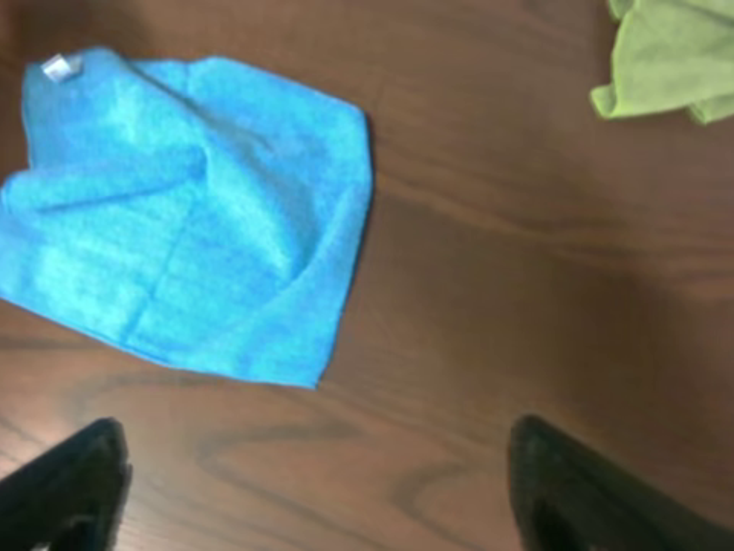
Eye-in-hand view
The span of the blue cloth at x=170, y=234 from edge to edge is 275mm.
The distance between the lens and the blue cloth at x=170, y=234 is 381mm.
